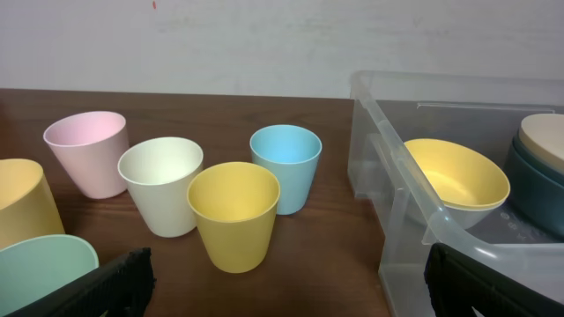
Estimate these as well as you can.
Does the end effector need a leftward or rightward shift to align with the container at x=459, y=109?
Right
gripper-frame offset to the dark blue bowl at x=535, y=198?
Right by 273 millimetres, down by 101 millimetres, forward by 187 millimetres
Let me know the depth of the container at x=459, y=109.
365 millimetres
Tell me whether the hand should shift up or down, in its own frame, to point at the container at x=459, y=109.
Down
